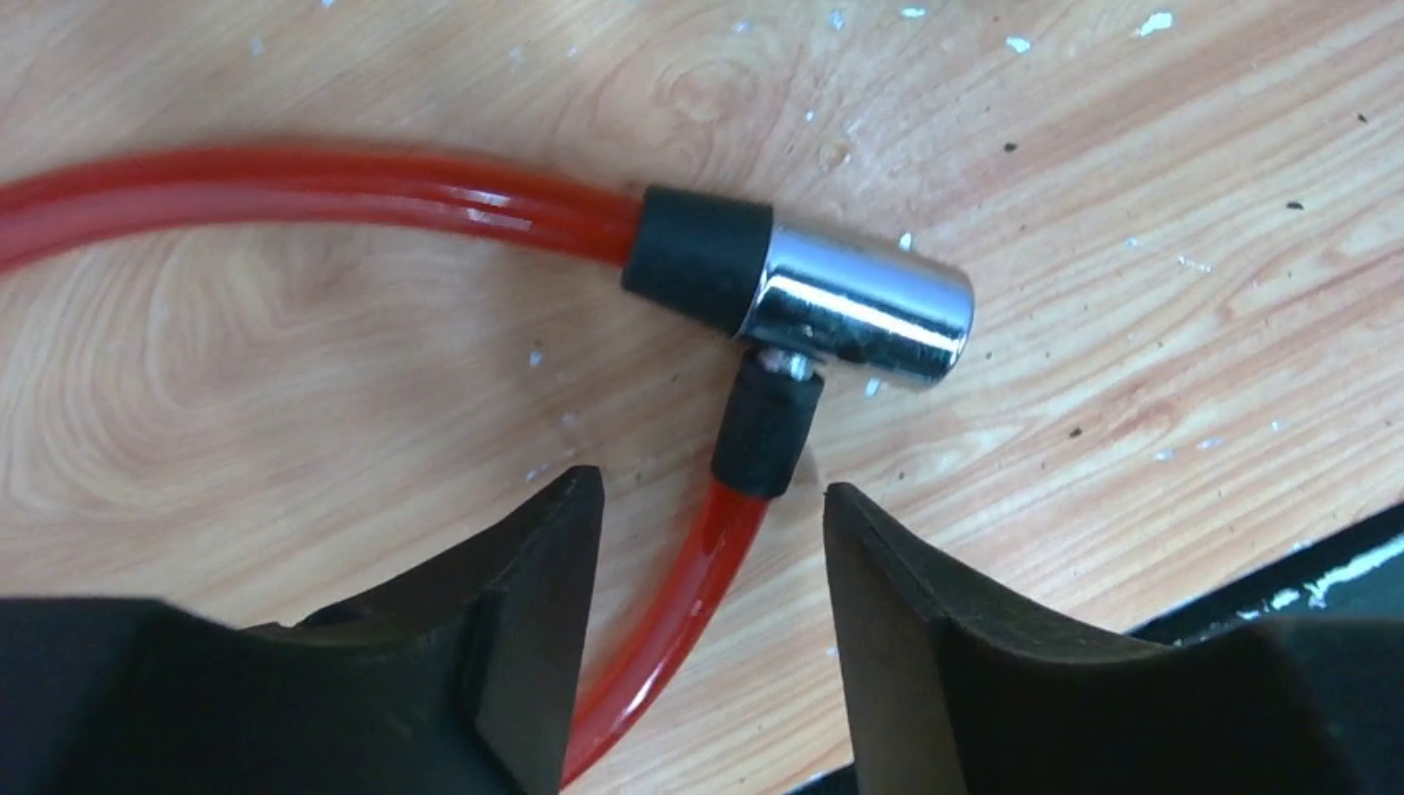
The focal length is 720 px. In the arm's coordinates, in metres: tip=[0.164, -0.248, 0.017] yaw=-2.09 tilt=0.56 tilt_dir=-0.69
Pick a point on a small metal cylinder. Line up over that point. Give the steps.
Small metal cylinder: at (855, 302)
Going straight down, the gripper lands at: (711, 493)
Error right in the image ≈ 0.022 m
Error up in the image ≈ 0.044 m
Image right, in the arm's axes = (cos(yaw), sin(yaw)) = (cos(-2.09), sin(-2.09)) = (-0.496, -0.868)
Image up, in the arm's axes = (-sin(yaw), cos(yaw)) = (0.868, -0.496)
Move = error right × image right + error up × image up = 0.022 × (-0.496, -0.868) + 0.044 × (0.868, -0.496) = (0.027, -0.041) m
Goal = tip + move = (0.164, -0.248) + (0.027, -0.041) = (0.191, -0.289) m
Length of the move = √(0.027² + (-0.041)²) = 0.049 m
Lined up before moving (within 0.02 m)? 0.049 ≥ 0.02, so no
